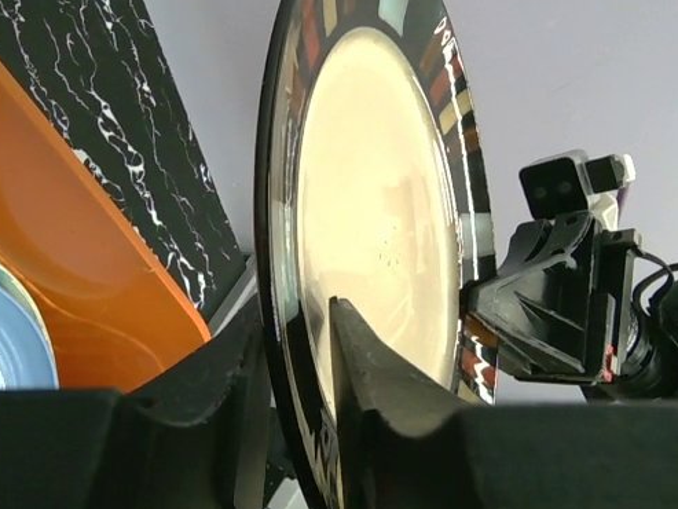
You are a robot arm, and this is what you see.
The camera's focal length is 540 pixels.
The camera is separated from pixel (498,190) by 62.3 centimeters.
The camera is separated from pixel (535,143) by 58.2 centimeters.
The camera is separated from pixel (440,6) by 22.9 centimeters.
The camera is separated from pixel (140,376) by 38.6 centimeters.
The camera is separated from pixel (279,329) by 10.6 centimeters.
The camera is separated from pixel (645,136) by 55.3 centimeters.
